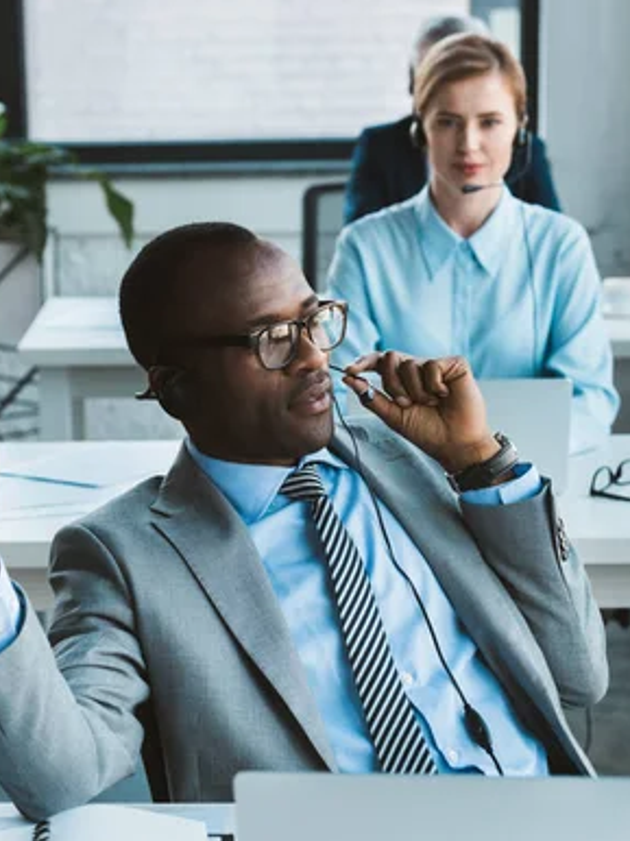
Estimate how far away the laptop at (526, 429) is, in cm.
223.0
